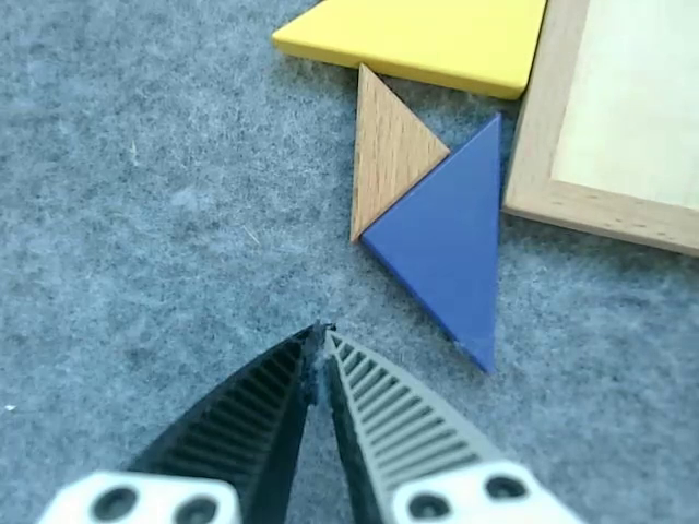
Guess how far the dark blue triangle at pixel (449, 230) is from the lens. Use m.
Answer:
0.124 meters
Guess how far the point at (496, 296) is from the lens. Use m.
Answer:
0.130 meters
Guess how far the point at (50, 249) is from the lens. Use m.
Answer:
0.143 meters
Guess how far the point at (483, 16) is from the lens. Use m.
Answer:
0.127 meters
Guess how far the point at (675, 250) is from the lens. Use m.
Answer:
0.122 meters
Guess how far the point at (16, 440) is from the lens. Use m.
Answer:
0.139 meters
